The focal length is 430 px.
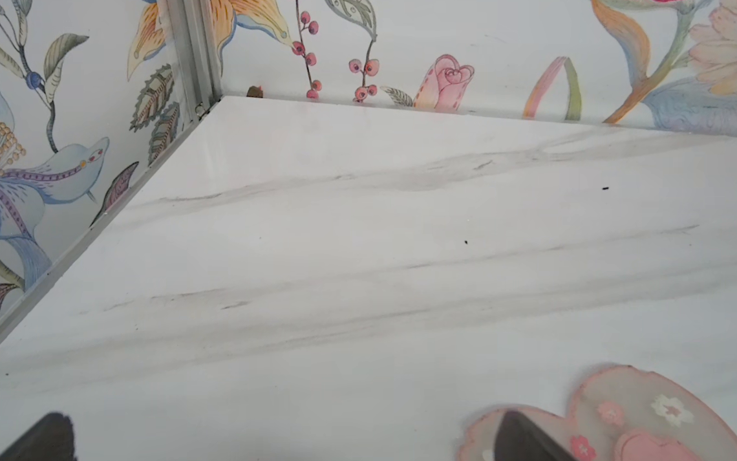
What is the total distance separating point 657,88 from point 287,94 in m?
0.36

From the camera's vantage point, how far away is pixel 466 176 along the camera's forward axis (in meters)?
0.36

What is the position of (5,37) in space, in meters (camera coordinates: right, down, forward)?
(-0.252, -0.126, 0.252)

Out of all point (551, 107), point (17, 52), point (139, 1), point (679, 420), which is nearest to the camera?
point (679, 420)

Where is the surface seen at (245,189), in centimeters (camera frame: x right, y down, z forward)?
(-10.1, -3.2, 33.8)

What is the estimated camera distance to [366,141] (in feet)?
1.31

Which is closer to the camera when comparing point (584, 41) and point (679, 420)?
point (679, 420)

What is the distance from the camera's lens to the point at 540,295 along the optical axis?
10.97 inches

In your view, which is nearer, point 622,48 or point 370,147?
point 370,147

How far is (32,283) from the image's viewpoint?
310 millimetres

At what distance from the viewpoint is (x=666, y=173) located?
377 millimetres

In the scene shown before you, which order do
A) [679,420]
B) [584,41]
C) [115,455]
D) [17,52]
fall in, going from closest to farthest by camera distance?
1. [115,455]
2. [679,420]
3. [17,52]
4. [584,41]

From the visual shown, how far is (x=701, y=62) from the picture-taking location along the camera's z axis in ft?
1.43

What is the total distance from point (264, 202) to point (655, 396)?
24.5 cm

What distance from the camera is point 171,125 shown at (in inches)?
18.41

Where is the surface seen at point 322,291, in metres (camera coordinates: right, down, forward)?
(-0.030, 0.033, 0.267)

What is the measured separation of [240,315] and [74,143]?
0.22 metres

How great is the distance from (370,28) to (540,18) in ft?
0.51

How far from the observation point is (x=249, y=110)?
17.08 inches

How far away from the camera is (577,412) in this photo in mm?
228

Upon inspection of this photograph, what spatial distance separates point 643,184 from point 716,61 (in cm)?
15.9

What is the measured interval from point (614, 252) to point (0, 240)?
419mm
